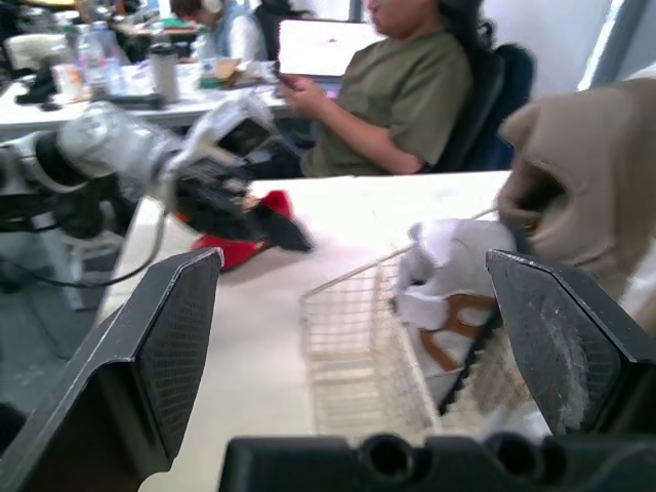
the surface at column 304, row 87 observed depth (mm)	993
the surface at column 417, row 375 depth value (mm)	243
the surface at column 304, row 87 to the surface at column 417, row 375 dist (mm)	891
est. distance the surface at column 418, row 325 to the surface at column 458, row 144 (mm)	781
camera-to-surface at column 418, row 325 distance (mm)	280
range to the surface at column 340, row 145 (mm)	1015
distance the surface at column 422, row 264 to the surface at column 340, row 145 (mm)	777
the surface at column 458, row 144 minus the surface at column 600, row 305 depth (mm)	888
